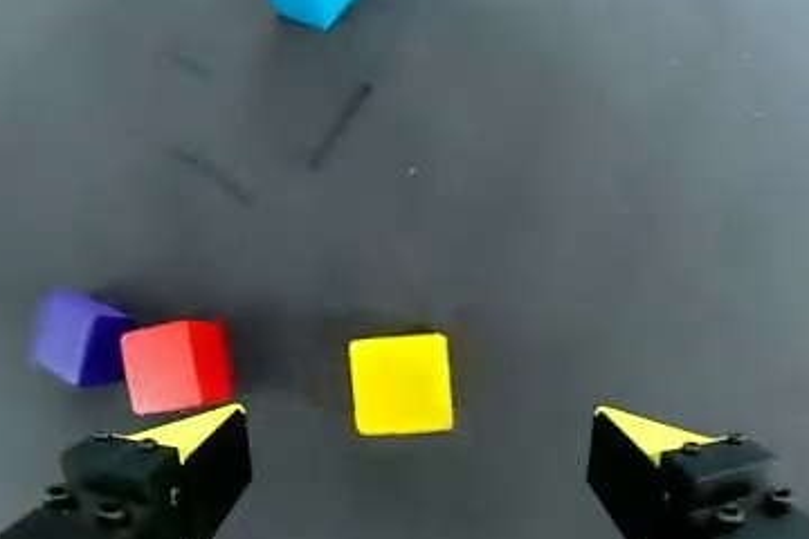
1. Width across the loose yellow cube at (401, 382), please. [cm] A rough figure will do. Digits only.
3
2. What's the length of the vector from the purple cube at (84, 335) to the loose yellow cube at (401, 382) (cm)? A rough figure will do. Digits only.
12
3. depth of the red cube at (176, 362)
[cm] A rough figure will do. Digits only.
14
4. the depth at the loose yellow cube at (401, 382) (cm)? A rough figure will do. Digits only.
14
